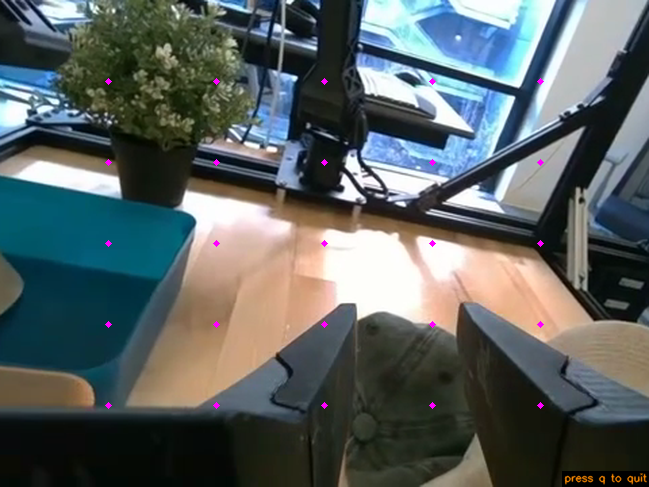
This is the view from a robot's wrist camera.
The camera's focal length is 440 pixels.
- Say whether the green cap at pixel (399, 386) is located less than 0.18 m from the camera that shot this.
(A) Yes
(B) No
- (B)
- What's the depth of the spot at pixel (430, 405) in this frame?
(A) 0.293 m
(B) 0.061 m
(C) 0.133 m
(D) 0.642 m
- (A)
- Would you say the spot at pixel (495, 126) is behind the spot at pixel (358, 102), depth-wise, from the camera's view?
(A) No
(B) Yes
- (B)
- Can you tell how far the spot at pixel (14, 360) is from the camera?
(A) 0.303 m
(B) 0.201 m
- (A)
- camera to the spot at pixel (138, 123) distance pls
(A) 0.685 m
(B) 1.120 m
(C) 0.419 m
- (C)
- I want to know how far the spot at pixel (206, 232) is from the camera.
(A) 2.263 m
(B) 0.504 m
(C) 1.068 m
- (B)
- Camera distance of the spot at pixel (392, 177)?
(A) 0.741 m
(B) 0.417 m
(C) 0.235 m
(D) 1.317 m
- (A)
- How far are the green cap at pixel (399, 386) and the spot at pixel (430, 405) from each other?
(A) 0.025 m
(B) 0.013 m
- (A)
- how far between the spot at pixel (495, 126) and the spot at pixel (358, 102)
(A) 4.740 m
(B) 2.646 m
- (B)
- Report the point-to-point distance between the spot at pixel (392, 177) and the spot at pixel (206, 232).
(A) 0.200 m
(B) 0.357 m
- (B)
